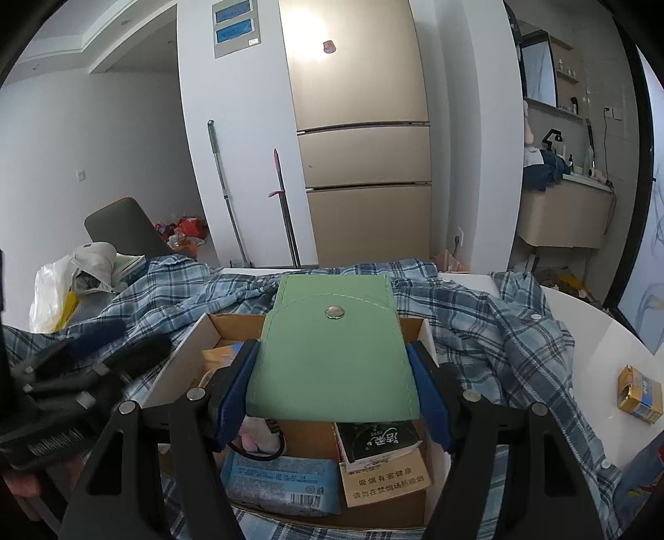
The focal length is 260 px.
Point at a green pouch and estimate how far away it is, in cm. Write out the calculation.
Location: (332, 353)
Opposite edges: (259, 349), (405, 348)
Apparent size = sqrt((405 - 259)^2 + (349 - 348)^2) = 146 px
True size: about 6.9 cm
Depth = focal length * true size / apparent size = 260 * 6.9 / 146 = 12.3 cm
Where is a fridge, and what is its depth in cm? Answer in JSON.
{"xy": [361, 137], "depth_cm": 87.3}
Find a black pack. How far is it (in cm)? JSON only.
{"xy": [377, 440], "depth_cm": 13.1}
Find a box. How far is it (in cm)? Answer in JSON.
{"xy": [183, 365], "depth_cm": 21.9}
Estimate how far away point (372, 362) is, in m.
0.11
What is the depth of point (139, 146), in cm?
195.9
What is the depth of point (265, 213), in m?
1.64
